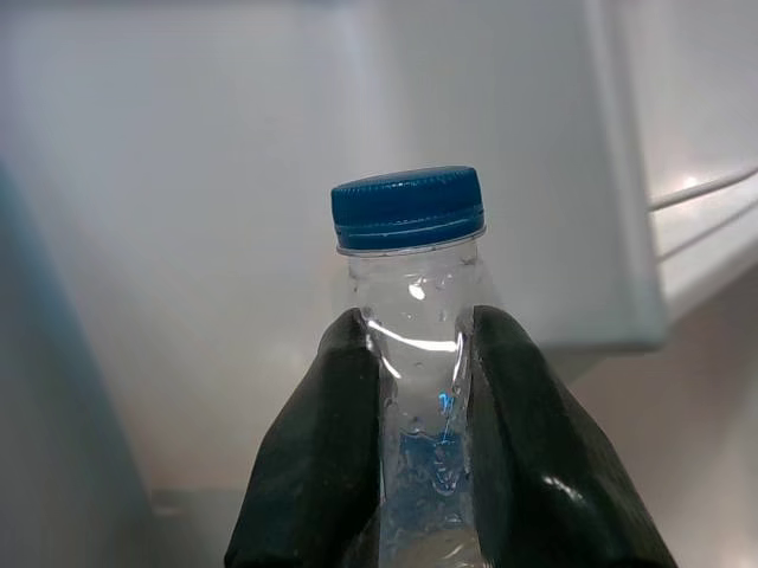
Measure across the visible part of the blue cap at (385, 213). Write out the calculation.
Physical span ≈ 2.7 cm
Endpoints: (333, 221), (480, 200)
Apparent span = √((480 − 333)² + (221 − 200)²) = 148 px
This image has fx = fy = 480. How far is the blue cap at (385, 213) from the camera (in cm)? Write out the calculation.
Depth = focal length × physical span / apparent span = 480 × 2.7 / 148 = 8.8 cm
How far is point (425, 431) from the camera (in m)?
0.086
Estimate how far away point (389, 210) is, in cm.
8.3
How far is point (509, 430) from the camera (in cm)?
6.4
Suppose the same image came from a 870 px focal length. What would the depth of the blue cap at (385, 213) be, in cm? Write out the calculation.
Depth = focal length × physical span / apparent span = 870 × 2.7 / 148 = 15.9 cm
